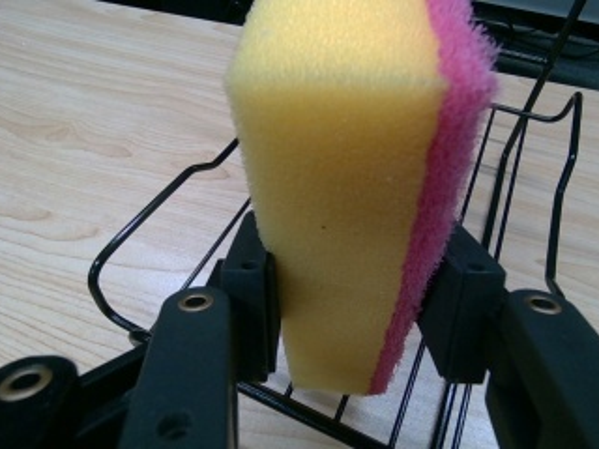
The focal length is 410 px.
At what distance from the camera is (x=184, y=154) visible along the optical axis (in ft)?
0.840

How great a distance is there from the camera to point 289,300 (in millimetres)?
84

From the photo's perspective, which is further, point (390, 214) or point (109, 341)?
point (109, 341)

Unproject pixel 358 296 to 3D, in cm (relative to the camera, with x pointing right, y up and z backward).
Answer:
(1.2, -1.4, -7.9)

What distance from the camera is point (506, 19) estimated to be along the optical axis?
1525mm

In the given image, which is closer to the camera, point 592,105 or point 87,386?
point 87,386

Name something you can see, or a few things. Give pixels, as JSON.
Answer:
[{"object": "black wire basket", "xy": [150, 244]}]

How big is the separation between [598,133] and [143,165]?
291 millimetres

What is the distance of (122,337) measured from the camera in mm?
180

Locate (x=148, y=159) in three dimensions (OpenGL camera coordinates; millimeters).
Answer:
(-93, 40, -254)

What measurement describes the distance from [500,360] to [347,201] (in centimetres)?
4.2

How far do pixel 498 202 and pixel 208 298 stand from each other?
0.197 meters

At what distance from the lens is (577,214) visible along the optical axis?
21.6 cm

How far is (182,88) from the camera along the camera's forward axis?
0.992 feet

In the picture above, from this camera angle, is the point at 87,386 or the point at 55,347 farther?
the point at 55,347

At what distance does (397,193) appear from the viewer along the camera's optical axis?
60 mm

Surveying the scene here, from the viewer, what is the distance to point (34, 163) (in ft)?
0.834

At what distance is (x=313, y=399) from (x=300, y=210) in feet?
0.386
